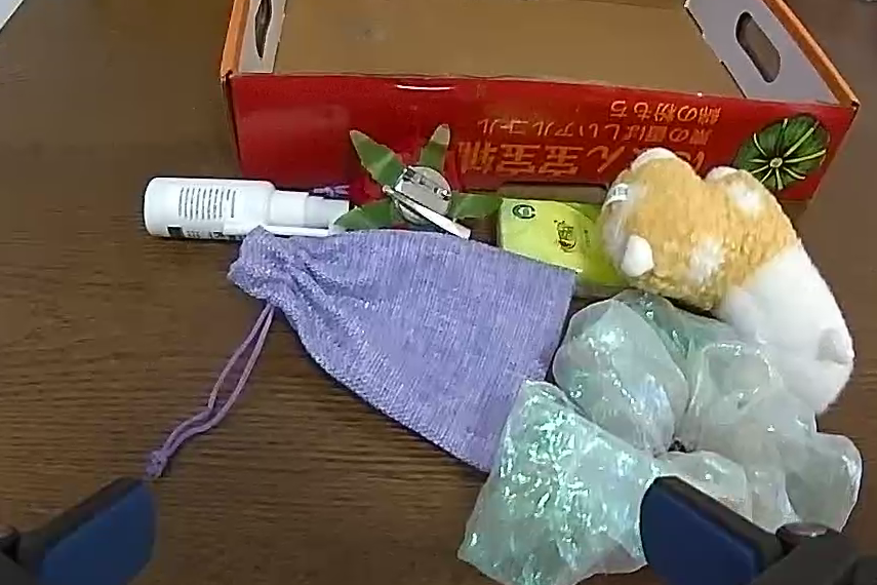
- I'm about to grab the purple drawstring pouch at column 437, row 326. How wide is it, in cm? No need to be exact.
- About 7 cm
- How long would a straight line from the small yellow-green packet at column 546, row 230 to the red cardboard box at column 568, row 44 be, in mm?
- About 210 mm
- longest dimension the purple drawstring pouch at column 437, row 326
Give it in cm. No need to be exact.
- About 12 cm
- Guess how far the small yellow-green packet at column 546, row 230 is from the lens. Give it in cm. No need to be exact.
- About 35 cm
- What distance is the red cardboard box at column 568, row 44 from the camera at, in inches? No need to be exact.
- About 20 in
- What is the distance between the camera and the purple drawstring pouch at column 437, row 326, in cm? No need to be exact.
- About 32 cm
